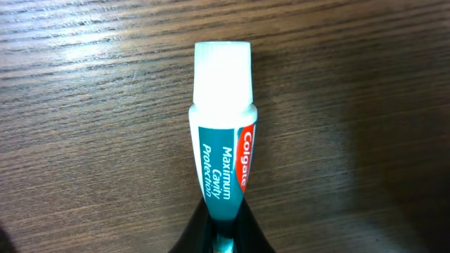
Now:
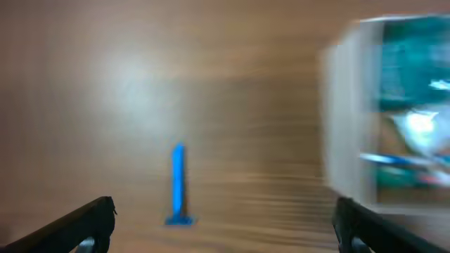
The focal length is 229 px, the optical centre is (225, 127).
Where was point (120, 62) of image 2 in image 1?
out of view
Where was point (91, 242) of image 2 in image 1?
on the gripper
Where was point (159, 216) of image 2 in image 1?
out of view
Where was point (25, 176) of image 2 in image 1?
out of view
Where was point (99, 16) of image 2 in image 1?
out of view
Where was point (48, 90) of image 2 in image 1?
out of view
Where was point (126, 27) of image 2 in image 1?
out of view
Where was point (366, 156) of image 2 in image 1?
out of view
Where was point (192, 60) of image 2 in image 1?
out of view
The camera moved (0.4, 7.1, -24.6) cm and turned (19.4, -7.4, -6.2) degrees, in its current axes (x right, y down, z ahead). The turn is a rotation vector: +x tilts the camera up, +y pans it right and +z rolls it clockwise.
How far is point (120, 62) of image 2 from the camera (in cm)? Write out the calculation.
Match in image 1: out of view, so can't triangulate
Depth by eye ~ 34.6 cm
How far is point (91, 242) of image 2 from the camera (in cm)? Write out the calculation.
Match in image 1: it moves with the camera, so can't triangulate
Depth by eye ~ 8.2 cm
